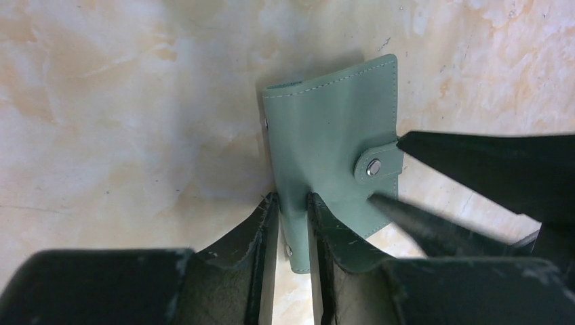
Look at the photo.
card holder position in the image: (325, 148)
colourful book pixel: Not in view.
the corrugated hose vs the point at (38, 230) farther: Not in this picture.
